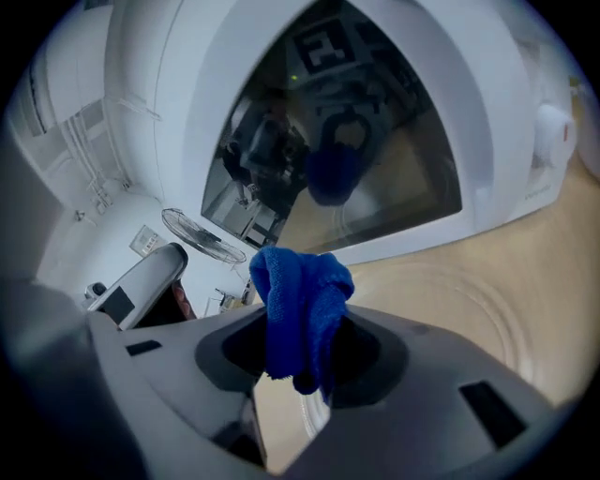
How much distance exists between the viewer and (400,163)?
0.076m

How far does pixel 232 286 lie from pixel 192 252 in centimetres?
94.2

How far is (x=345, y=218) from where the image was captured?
0.435 feet

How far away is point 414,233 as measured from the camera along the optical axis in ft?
0.375

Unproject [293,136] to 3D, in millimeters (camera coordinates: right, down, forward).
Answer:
(-5, -66, 81)

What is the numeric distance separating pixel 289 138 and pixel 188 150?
9.9cm

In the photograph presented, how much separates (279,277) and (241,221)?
133mm

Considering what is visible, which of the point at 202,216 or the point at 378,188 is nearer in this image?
the point at 378,188

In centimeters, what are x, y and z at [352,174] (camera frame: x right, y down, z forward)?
(3.6, -4.5, 9.4)

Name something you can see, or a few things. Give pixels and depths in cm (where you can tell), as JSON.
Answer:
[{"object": "clear glass turntable plate", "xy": [469, 305]}, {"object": "bunched blue cloth", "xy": [300, 292], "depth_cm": 8.6}, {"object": "white microwave", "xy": [375, 142], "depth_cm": 7.1}]

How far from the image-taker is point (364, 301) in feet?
0.524

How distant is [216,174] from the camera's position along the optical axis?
0.401ft

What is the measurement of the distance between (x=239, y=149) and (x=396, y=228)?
15.2cm

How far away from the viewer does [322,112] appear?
2.58 inches

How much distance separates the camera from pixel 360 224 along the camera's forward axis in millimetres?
132

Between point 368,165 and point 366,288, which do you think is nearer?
point 368,165

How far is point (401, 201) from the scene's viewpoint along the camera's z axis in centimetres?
9.7

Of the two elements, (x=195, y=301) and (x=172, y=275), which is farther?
(x=195, y=301)
